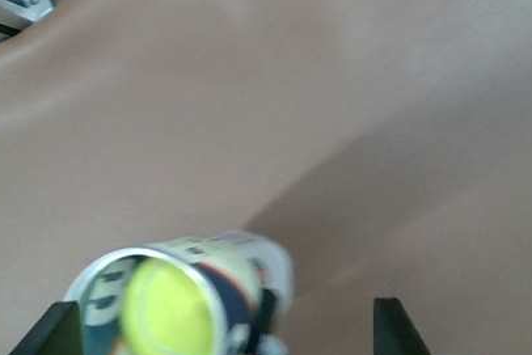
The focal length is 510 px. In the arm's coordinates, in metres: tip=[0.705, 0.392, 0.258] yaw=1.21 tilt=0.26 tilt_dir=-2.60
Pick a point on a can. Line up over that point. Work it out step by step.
Can: pixel (247, 266)
Where the gripper would land: (309, 209)
Offset right in the picture ≈ -0.019 m
Offset up in the picture ≈ -0.014 m
Picture right, in the arm's axes = (cos(yaw), sin(yaw)) = (cos(1.21), sin(1.21)) = (0.353, 0.936)
Picture up, in the arm's axes = (-sin(yaw), cos(yaw)) = (-0.936, 0.353)
Move = offset right × picture right + offset up × picture up = -0.019 × (0.353, 0.936) + (-0.014) × (-0.936, 0.353) = (0.006, -0.023) m
Goal = tip + move = (0.705, 0.392) + (0.006, -0.023) = (0.711, 0.369) m
Length of the move = √(0.006² + (-0.023)²) = 0.024 m
Already lined up (within 0.02 m)? 0.024 ≥ 0.02, so no
